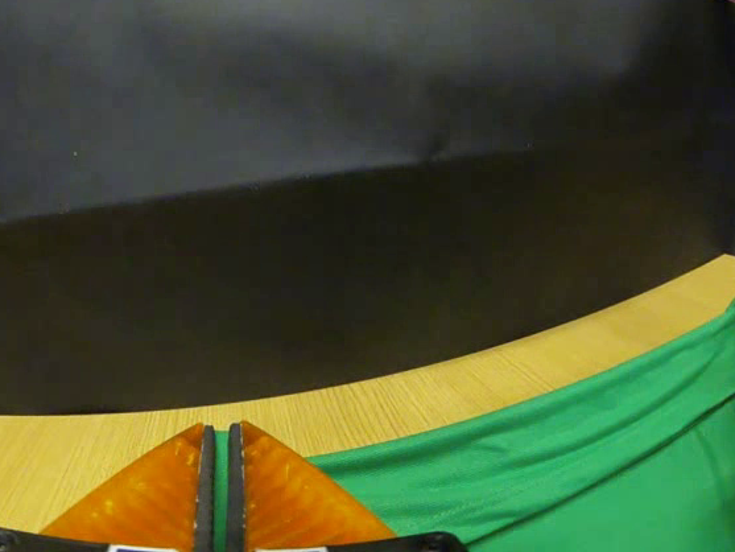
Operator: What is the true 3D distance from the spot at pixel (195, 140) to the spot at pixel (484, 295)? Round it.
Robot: 21 centimetres
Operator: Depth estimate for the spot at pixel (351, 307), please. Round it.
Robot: 26 centimetres
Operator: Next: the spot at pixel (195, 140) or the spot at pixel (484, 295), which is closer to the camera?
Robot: The spot at pixel (195, 140)
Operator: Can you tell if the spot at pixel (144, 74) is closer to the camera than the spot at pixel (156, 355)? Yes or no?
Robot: Yes
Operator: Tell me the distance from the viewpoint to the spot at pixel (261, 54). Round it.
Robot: 19 centimetres
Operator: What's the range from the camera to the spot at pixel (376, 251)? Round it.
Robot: 25 centimetres
